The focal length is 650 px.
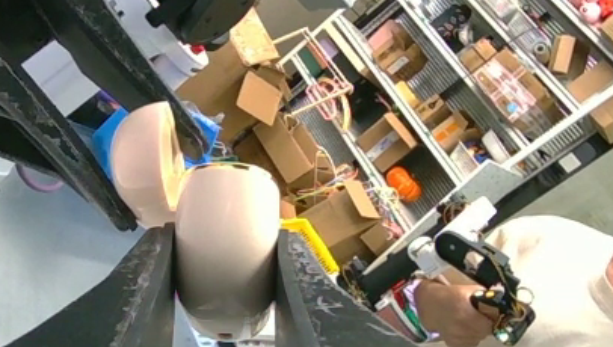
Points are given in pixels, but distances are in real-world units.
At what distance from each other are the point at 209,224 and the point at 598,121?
3877 millimetres

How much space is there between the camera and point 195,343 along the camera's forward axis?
2.782 ft

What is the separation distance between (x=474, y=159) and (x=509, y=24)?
0.811 m

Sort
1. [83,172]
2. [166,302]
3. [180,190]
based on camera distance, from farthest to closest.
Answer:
[83,172] → [180,190] → [166,302]

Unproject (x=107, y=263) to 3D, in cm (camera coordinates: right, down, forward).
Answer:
(-25.3, 11.5, 80.5)

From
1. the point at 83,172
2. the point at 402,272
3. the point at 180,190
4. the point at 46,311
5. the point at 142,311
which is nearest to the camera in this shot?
the point at 142,311

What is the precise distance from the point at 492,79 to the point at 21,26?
3853 millimetres

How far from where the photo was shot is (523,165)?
3822mm

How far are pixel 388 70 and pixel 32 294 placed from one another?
12.350 feet

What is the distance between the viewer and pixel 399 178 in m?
4.048

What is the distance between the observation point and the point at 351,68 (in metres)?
4.264

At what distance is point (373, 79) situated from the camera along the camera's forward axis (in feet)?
13.678

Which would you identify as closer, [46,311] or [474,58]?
[46,311]

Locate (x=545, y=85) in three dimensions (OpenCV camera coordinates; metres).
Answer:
(1.297, -0.485, 3.712)

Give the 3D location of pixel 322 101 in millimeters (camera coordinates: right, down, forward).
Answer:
(88, -450, 4112)

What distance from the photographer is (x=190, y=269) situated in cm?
12.9

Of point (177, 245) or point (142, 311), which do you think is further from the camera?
point (177, 245)

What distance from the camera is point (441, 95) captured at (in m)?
4.168

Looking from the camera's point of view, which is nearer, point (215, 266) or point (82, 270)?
point (215, 266)

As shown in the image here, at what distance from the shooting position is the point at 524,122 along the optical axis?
3743mm

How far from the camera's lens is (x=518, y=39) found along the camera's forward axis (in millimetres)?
3875

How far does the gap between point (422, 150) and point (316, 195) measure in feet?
2.732

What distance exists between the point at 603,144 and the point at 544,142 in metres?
0.498
